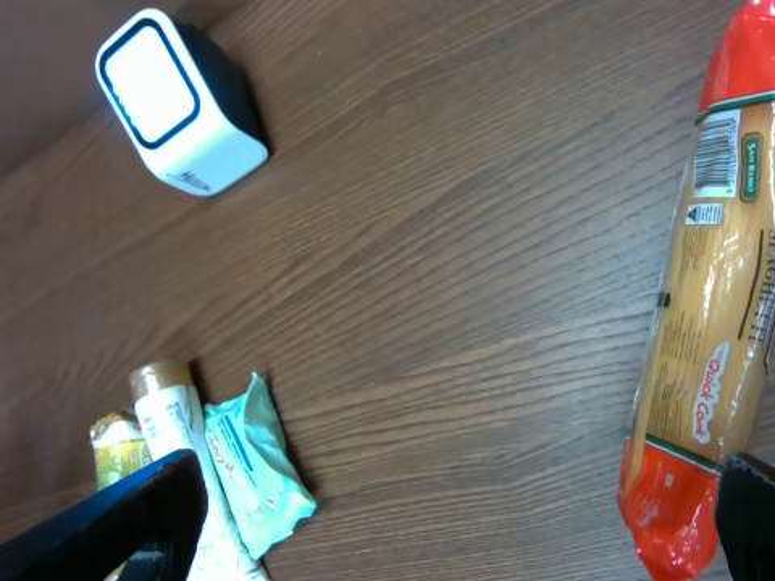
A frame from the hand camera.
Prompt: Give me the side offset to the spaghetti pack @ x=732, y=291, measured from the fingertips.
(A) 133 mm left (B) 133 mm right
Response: (B)

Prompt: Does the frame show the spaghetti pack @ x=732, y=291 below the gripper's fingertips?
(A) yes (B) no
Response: (B)

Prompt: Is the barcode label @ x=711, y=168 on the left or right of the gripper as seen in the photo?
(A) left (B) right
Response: (B)

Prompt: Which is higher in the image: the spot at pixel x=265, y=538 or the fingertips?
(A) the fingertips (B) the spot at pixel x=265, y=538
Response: (A)

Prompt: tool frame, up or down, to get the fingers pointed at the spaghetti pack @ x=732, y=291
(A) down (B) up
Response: (A)

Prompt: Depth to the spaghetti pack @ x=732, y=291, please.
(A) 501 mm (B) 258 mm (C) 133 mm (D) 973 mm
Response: (B)

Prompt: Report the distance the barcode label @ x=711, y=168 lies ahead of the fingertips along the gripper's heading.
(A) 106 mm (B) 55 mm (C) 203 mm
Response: (C)

